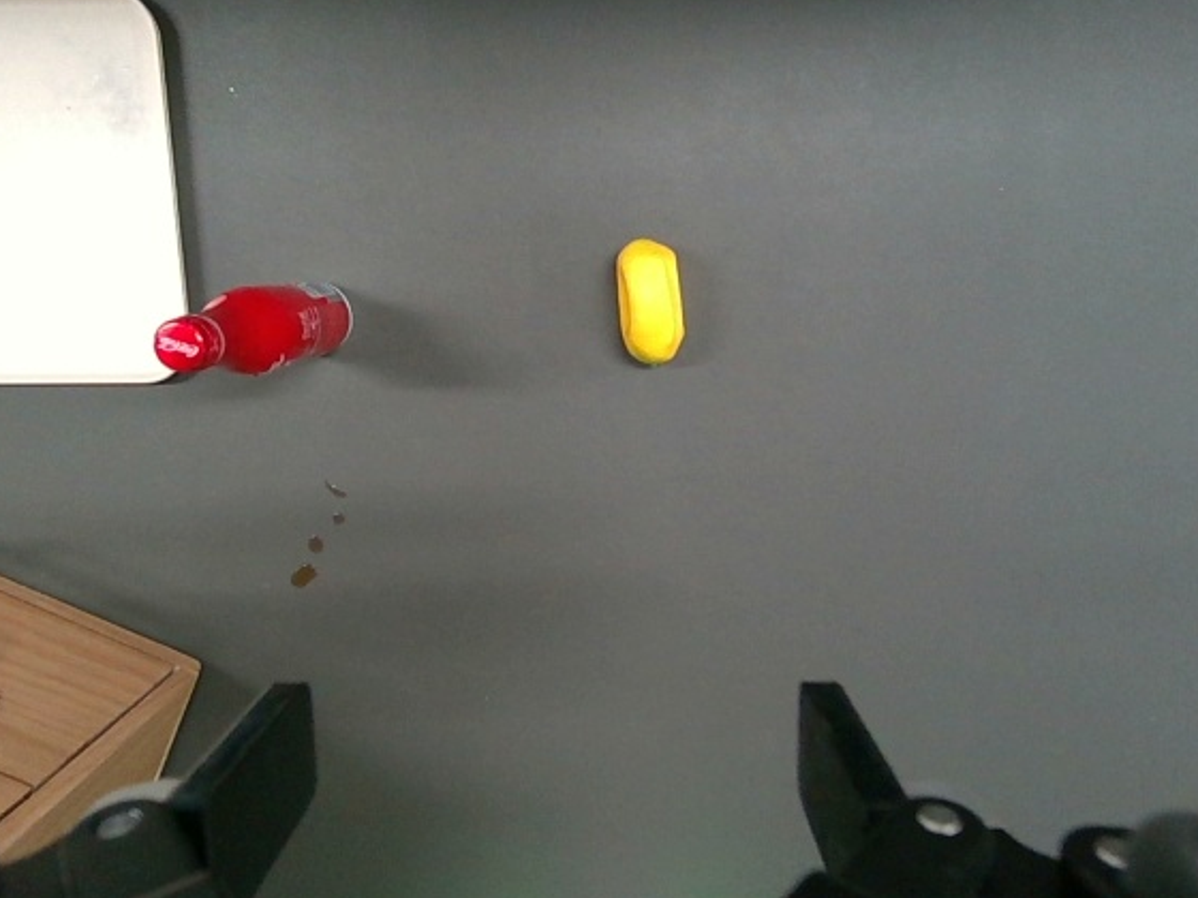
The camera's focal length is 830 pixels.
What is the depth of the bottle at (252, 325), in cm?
49.2
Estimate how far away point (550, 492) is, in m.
0.606
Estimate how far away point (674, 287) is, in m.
0.536
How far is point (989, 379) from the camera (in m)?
0.584
